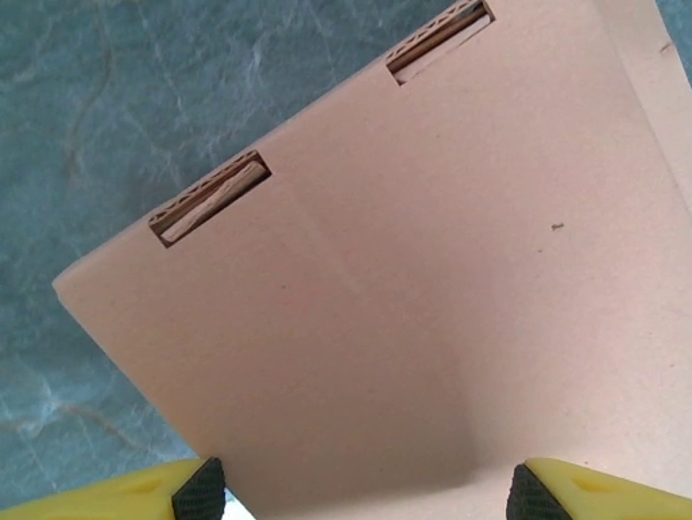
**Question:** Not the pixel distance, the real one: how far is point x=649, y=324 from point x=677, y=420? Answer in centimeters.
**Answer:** 2.4cm

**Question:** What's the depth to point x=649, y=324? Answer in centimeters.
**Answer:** 10.0cm

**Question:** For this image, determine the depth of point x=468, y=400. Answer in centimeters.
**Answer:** 9.6cm

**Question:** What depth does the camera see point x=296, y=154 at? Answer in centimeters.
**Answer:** 8.5cm

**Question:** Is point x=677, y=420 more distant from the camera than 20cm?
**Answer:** No

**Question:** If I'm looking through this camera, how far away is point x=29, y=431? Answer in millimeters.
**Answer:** 119mm

